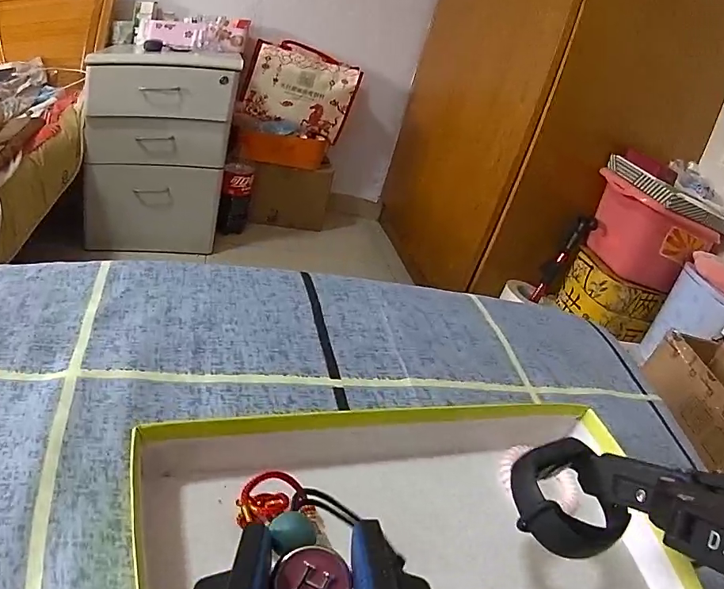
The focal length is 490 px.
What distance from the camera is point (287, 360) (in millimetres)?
295

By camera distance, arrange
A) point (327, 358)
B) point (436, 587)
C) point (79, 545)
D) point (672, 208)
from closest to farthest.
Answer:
point (79, 545) < point (436, 587) < point (327, 358) < point (672, 208)

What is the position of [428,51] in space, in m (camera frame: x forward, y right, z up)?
(1.560, 0.246, 0.865)

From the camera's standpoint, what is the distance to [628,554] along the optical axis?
9.24 inches

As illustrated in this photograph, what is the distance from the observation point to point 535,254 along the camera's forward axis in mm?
1163

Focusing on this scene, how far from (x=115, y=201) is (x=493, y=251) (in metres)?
0.985

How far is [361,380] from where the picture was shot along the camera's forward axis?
0.298 m

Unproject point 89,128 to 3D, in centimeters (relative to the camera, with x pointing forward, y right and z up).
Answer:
(106.2, -66.6, 46.7)

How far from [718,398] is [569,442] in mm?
631

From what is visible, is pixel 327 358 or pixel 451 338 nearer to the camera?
pixel 327 358

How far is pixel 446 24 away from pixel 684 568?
161.9cm

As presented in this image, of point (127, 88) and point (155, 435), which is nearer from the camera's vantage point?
point (155, 435)

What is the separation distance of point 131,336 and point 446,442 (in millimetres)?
198

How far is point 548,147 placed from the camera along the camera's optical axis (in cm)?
101.6

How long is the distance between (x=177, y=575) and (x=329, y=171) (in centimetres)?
153.0

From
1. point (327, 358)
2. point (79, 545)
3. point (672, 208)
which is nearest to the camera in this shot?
point (79, 545)

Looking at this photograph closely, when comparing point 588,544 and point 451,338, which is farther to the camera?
point 451,338

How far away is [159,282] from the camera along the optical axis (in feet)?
1.077

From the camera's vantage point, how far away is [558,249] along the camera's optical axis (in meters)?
1.159

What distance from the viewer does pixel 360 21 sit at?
4.967 ft

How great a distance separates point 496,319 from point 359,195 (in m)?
1.522

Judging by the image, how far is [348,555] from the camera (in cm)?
18.9

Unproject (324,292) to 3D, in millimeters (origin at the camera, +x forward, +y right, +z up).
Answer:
(369, -28, 1)
